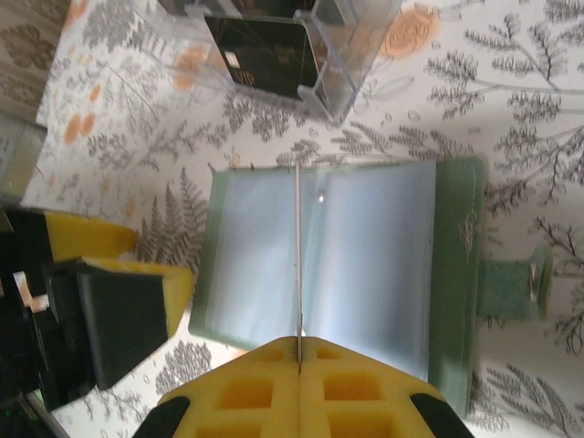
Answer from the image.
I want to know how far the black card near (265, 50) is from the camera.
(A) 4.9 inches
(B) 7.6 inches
(B)
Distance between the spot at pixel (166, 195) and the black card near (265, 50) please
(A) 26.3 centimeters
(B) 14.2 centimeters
(B)
